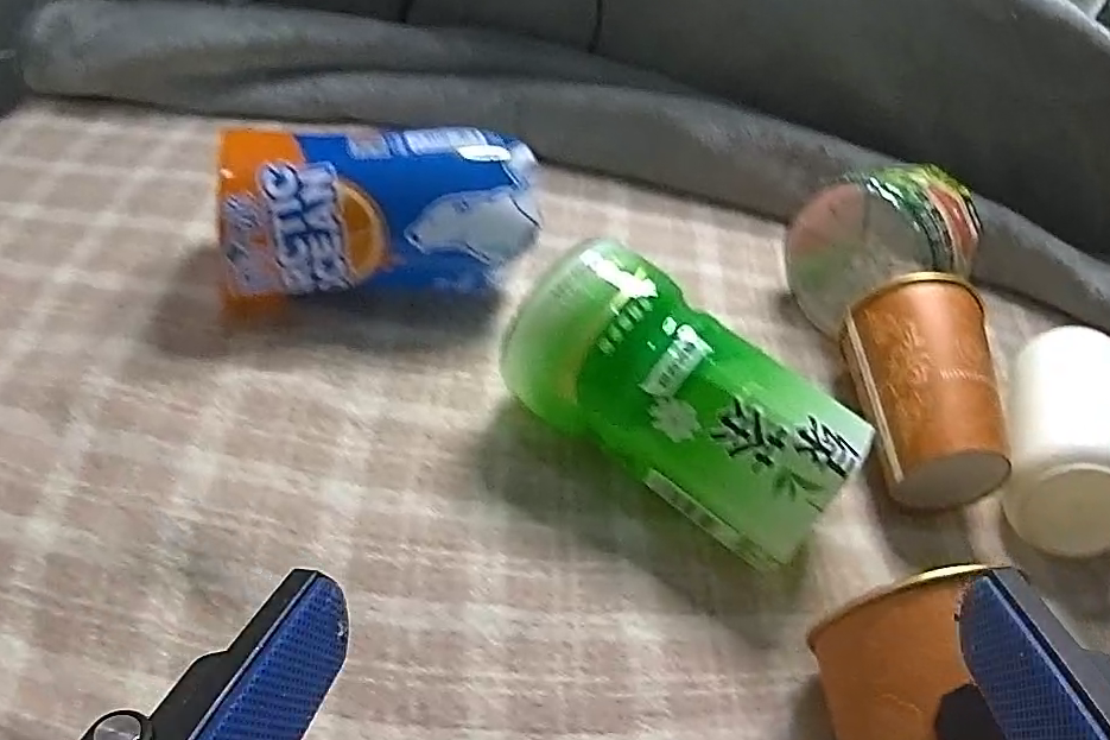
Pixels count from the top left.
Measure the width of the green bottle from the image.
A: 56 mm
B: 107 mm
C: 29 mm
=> A
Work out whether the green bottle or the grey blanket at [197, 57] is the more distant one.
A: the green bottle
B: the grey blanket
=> B
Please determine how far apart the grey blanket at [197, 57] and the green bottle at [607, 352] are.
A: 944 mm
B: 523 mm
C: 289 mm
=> C
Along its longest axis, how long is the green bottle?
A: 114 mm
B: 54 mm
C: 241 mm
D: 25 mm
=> A
